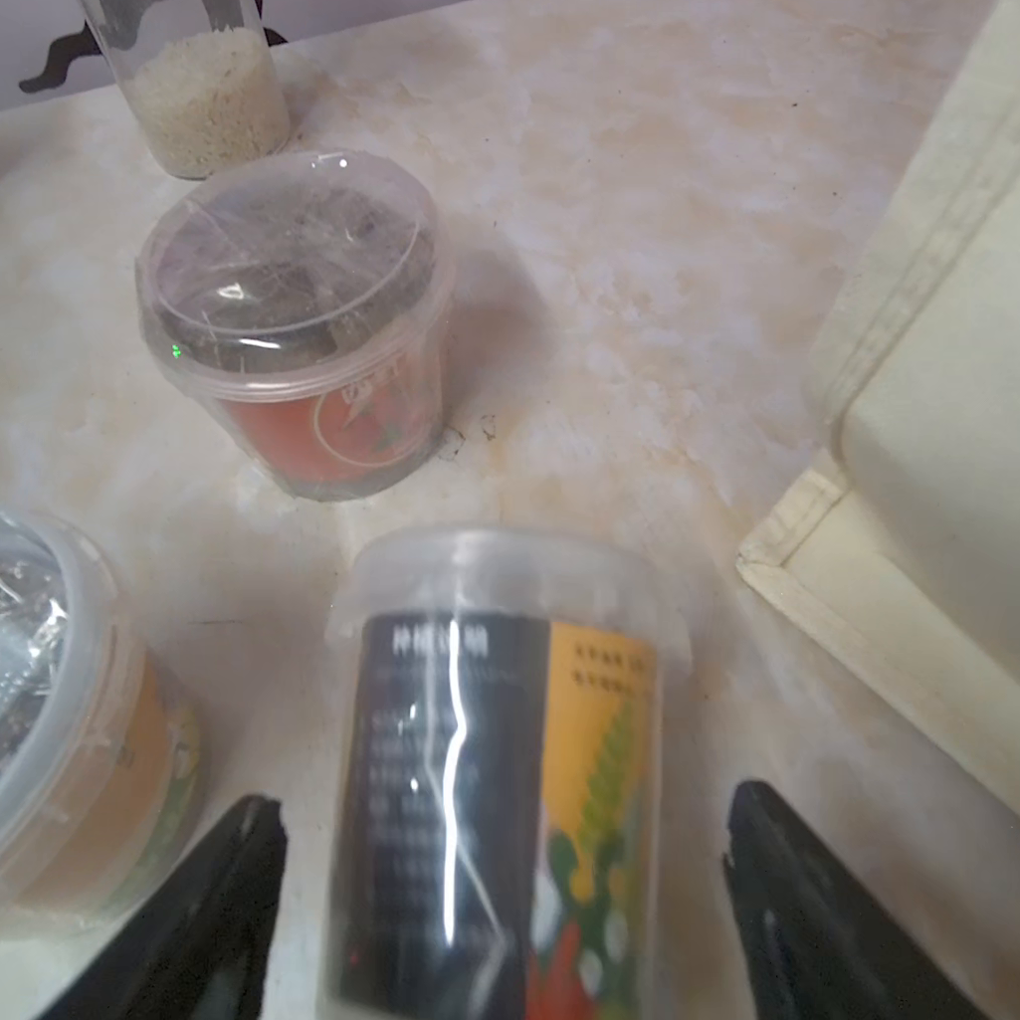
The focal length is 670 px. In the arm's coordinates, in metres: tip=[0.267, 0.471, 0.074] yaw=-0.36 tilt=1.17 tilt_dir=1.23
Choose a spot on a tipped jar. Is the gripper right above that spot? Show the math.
Tipped jar: pixel (454, 702)
Where the gripper would land: (514, 841)
Gap right in the picture ≈ -0.009 m
Gap up in the picture ≈ 0.018 m
Picture right, in the arm's axes = (cos(yaw), sin(yaw)) = (cos(-0.36), sin(-0.36)) = (0.936, -0.352)
Picture up, in the arm's axes = (-sin(yaw), cos(yaw)) = (0.352, 0.936)
Move = gap right × picture right + gap up × picture up = -0.009 × (0.936, -0.352) + 0.018 × (0.352, 0.936) = (-0.002, 0.020) m
Goal = tip + move = (0.267, 0.471) + (-0.002, 0.020) = (0.265, 0.491) m
Length of the move = √((-0.002)² + 0.020²) = 0.02010 m
Lined up (within 0.02 m)? 0.02010 ≥ 0.02, so no
